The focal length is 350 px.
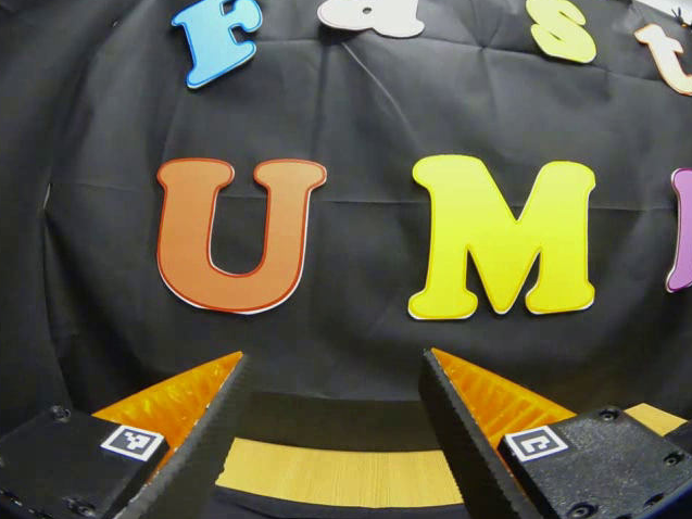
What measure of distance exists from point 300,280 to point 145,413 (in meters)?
0.551

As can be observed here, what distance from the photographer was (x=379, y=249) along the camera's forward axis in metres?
0.638

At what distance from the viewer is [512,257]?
24.30 inches

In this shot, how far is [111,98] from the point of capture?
62.3cm

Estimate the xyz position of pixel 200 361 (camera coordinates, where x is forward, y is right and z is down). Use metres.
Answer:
(0.656, -0.299, 0.248)

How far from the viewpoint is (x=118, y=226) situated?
2.079ft

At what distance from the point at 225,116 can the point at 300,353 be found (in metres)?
0.578

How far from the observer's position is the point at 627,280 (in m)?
0.596

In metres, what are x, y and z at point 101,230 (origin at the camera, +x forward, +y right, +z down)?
(0.618, -0.528, -0.052)

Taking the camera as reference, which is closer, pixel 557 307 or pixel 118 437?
pixel 118 437

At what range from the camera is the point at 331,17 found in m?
0.645

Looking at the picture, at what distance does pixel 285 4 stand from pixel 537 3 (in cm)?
70.6

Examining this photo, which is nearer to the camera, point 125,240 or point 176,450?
point 176,450

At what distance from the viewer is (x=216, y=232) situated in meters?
0.655

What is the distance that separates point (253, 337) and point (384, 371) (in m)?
0.261

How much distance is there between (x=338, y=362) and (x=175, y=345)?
13.52 inches

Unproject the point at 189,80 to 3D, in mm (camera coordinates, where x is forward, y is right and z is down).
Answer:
(658, -375, -466)

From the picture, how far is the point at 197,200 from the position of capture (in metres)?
0.653

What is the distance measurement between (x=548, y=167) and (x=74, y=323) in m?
1.123

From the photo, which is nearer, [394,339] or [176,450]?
[176,450]

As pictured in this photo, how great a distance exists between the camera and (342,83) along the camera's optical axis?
644mm
